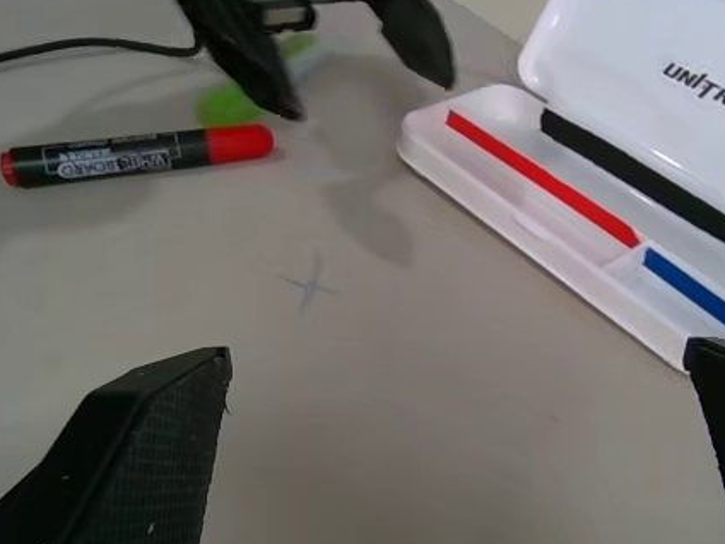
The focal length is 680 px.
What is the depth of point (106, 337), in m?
0.25
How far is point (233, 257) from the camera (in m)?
0.29
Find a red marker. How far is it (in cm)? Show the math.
Position in the image: (28, 168)
Edge pixels: (0, 170), (272, 140)
Apparent size = sqrt((272 - 0)**2 + (170 - 140)**2) = 274 px
Real size ~ 12.0 cm
Distance from the camera = focal length * real size / apparent size = 680 * 12.0 / 274 = 29.8 cm
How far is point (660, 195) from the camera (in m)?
0.34
